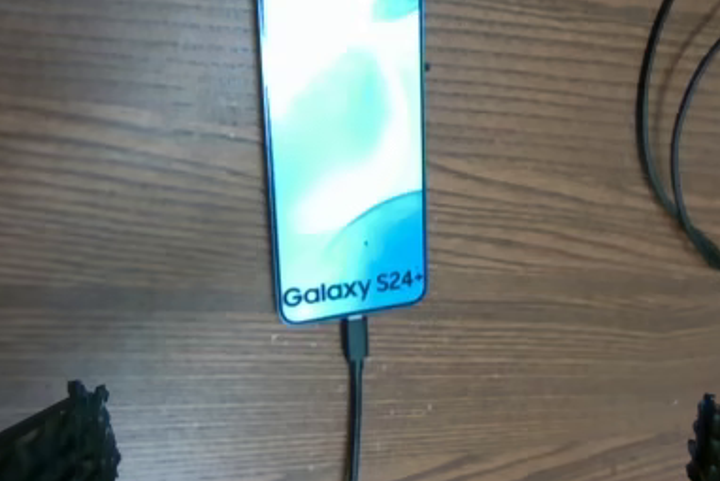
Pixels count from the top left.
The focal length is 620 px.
Question: if the hand moves 10cm straight ahead, does it still fall short of the phone at <342, 12>
Answer yes or no.
Answer: yes

Question: How far should you strafe to line up with the phone at <342, 12>?
Answer: 2.9cm to the left

Question: in gripper-cam coordinates, is the phone at <342, 12> an up move or a down move?
Answer: up

